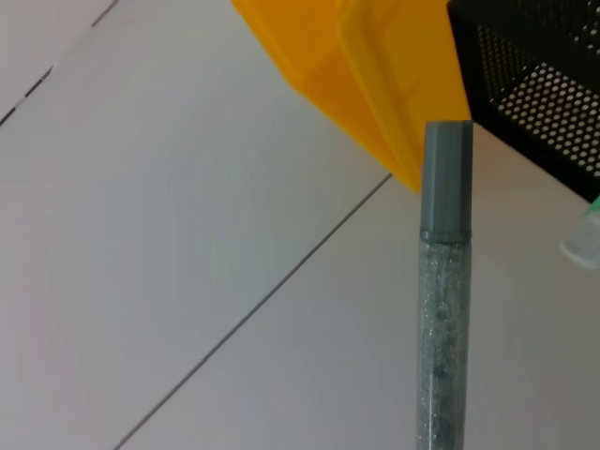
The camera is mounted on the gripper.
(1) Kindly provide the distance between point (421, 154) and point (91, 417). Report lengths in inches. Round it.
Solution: 14 inches.
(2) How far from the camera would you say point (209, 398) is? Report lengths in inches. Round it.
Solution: 17 inches.
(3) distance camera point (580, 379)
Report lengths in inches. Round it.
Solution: 14 inches.
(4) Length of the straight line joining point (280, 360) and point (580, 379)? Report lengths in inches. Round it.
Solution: 8 inches.
